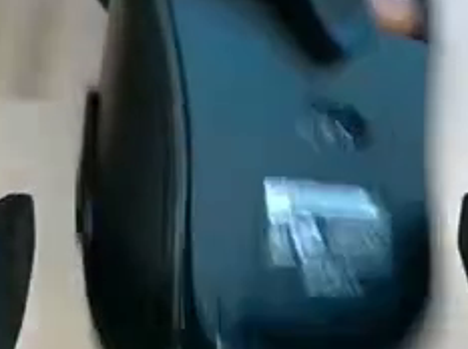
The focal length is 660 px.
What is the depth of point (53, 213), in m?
0.183
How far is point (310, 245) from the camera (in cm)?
9.7
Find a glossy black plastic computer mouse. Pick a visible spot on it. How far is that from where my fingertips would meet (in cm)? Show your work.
Where the fingertips would meet: pixel (263, 226), depth ≈ 10.9 cm
Glossy black plastic computer mouse: pixel (254, 221), depth ≈ 9.3 cm
Ahead = object depth - fingertip depth = 9.3 - 10.9 = -1.6 cm
Right of the fingertips ≈ -0.3 cm
Down from the fingertips ≈ -0.3 cm
Total distance = √(ahead² + right² + down²) = √((-1.6)² + (-0.3)² + (-0.3)²) = 1.7 cm
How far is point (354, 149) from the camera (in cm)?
10.4
